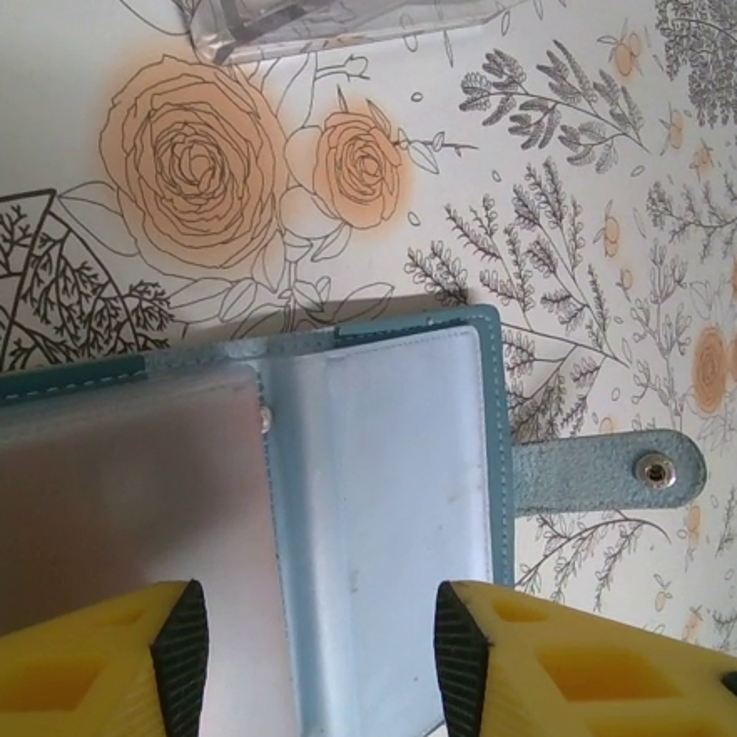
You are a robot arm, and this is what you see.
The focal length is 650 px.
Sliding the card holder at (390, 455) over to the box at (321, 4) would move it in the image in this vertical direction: up.
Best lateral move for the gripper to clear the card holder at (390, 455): left.
